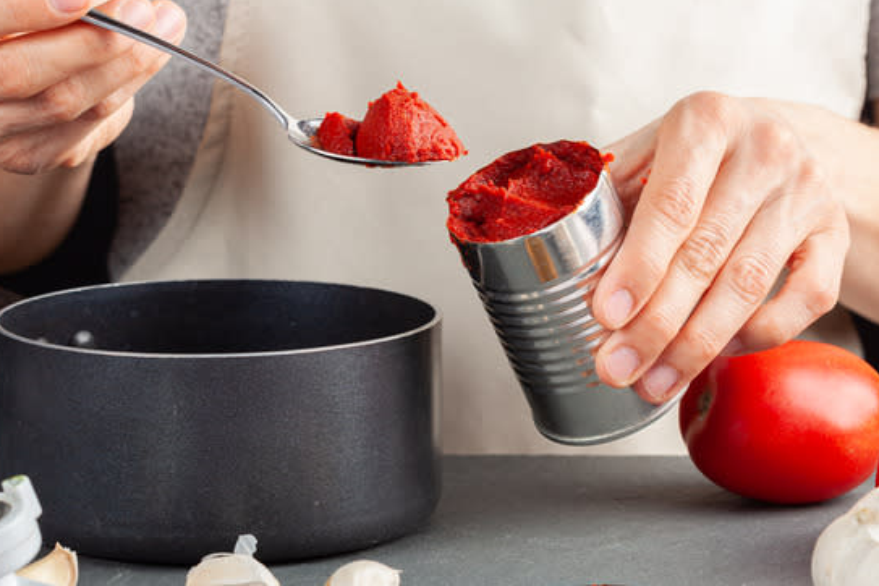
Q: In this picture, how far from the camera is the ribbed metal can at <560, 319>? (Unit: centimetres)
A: 65.5 centimetres.
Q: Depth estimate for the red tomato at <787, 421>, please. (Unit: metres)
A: 0.728 metres.
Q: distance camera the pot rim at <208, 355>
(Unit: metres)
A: 0.637 metres.
